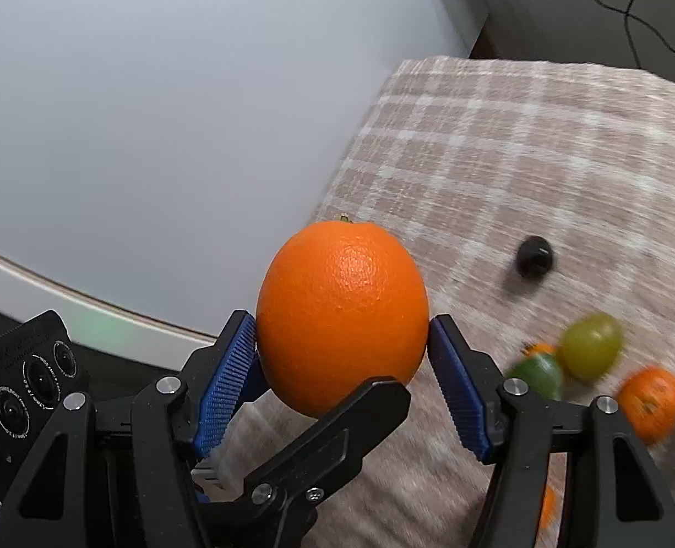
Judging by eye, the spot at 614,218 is 14.4 centimeters from the camera.
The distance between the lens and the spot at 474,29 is 39.4 centimeters.
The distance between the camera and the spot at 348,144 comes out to 32.1 centimeters.
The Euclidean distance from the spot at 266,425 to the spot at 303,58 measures 32.4 centimeters.
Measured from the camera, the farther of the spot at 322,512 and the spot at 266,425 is the spot at 266,425.
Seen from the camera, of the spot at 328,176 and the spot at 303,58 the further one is the spot at 328,176.
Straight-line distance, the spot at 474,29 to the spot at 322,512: 62.1 centimeters.
